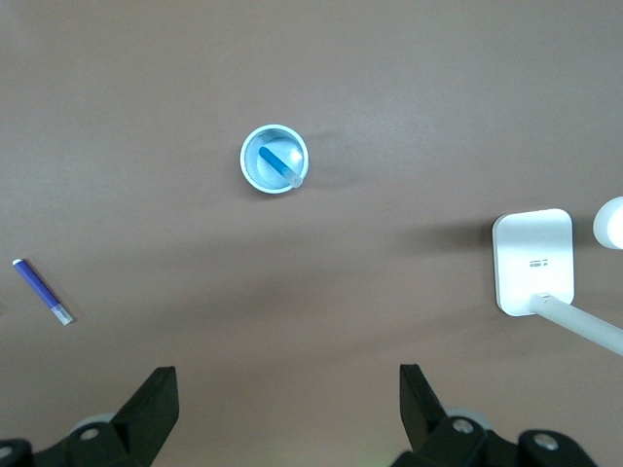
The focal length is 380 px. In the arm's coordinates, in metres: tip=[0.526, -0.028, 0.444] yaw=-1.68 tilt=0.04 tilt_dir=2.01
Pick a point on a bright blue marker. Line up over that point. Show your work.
Bright blue marker: at (286, 172)
Going straight down, the gripper lands at: (314, 233)
Error right in the picture ≈ -0.036 m
Error up in the picture ≈ 0.095 m
Picture right, in the arm's axes = (cos(yaw), sin(yaw)) = (cos(-1.68), sin(-1.68)) = (-0.109, -0.994)
Picture up, in the arm's axes = (-sin(yaw), cos(yaw)) = (0.994, -0.109)
Move = error right * picture right + error up * picture up = -0.036 * (-0.109, -0.994) + 0.095 * (0.994, -0.109) = (0.098, 0.025) m
Target = tip + move = (0.526, -0.028) + (0.098, 0.025) = (0.624, -0.003) m
Length of the move = sqrt(0.098^2 + 0.025^2) = 0.101 m
Lined up before moving (within 0.02 m)? 0.101 >= 0.02, so no
